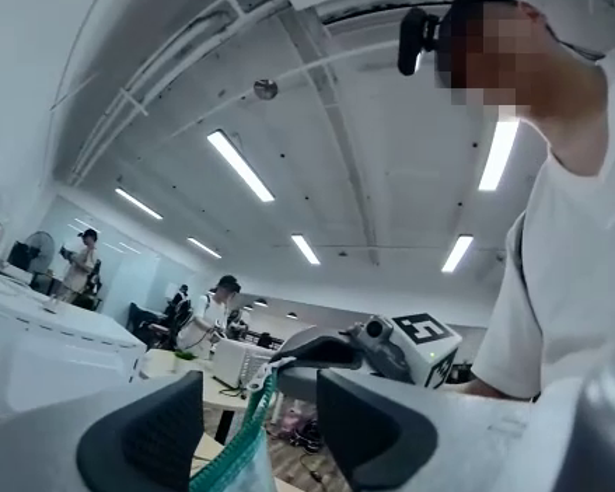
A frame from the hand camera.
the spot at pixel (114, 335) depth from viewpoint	0.33 m
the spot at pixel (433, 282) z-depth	4.75 m
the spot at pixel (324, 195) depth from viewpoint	3.91 m
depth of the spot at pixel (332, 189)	3.73 m
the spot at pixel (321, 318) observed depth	5.46 m
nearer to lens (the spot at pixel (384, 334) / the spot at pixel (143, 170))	the spot at pixel (384, 334)
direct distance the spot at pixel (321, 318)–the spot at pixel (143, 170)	5.80 m
